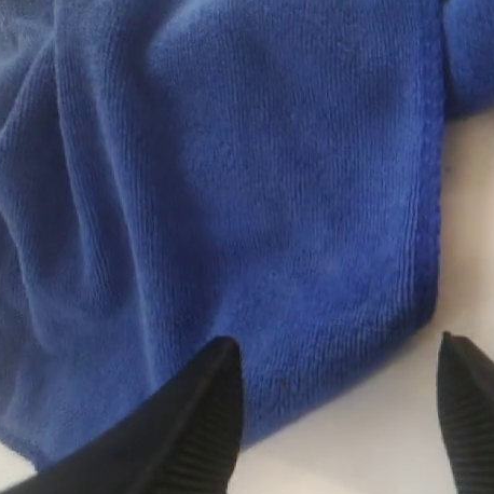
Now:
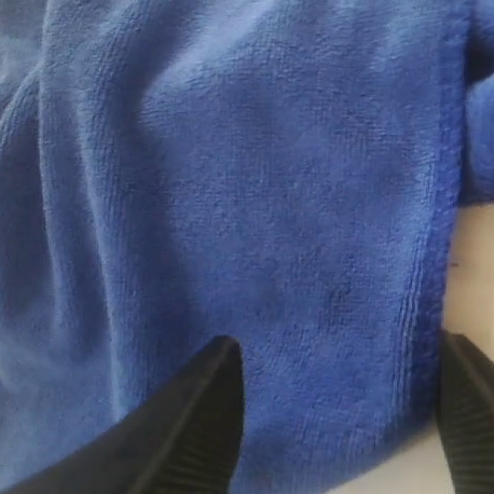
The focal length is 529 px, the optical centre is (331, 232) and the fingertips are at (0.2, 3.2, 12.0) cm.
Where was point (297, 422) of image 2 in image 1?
[309, 330]
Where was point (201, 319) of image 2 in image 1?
[217, 255]
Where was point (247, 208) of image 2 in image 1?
[251, 143]
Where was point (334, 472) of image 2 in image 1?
[347, 369]
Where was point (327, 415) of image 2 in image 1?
[335, 319]
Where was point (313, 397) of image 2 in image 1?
[322, 307]
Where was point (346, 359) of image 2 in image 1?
[351, 271]
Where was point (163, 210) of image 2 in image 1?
[175, 154]
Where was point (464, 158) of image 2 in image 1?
[445, 68]
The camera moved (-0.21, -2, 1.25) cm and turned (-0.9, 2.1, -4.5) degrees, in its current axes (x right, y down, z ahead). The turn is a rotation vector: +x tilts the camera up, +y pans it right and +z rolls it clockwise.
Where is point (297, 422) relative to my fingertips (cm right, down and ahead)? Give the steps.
In image 1: (309, 330)
Lens distortion: small
Without the rotation = (309, 330) rotated by (0.9, -2.1, 4.5) degrees = (282, 319)
Parallax in y = 319 - 422 = -103 px
Pixels from centre = 319 - 232 = 87 px
Depth = (focal length * move down - pixels from centre * move ahead) / parallax = (529 * (-2) - 87 * 1.25) / (-103) = (-1058 - 108.75) / (-103) = -1166.75 / (-103) = 11.3 cm
Right of the camera = (x - centre x) * depth / focal length = (297 - 331) * 11.3 / 529 = -0.7 cm
Down from the camera = (y - centre y) * depth / focal length = (422 - 232) * 11.3 / 529 = 4.1 cm
Offset = (right, down, depth) - fingertips = (-0.7, 4.1, 11.3) - (0.2, 3.2, 12.0) = (-0.9, 0.9, -0.7) cm
Would the fingertips close on that exact spot? yes
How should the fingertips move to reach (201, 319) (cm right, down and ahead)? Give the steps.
In image 1: (217, 255)
Lens distortion: small
Without the rotation = (217, 255) rotated by (0.9, -2.1, 4.5) degrees = (195, 237)
Parallax in y = 237 - 319 = -82 px
Pixels from centre = 237 - 232 = 5 px
Depth = (focal length * move down - pixels from centre * move ahead) / parallax = (529 * (-2) - 5 * 1.25) / (-82) = (-1058 - 6.25) / (-82) = -1064.25 / (-82) = 13.0 cm
Right of the camera = (x - centre x) * depth / focal length = (201 - 331) * 13.0 / 529 = -3.2 cm
Down from the camera = (y - centre y) * depth / focal length = (319 - 232) * 13.0 / 529 = 2.1 cm
Offset = (right, down, depth) - fingertips = (-3.2, 2.1, 13.0) - (0.2, 3.2, 12.0) = (-3.4, -1.1, 1.0) cm
Would the fingertips close on that exact spot? maybe
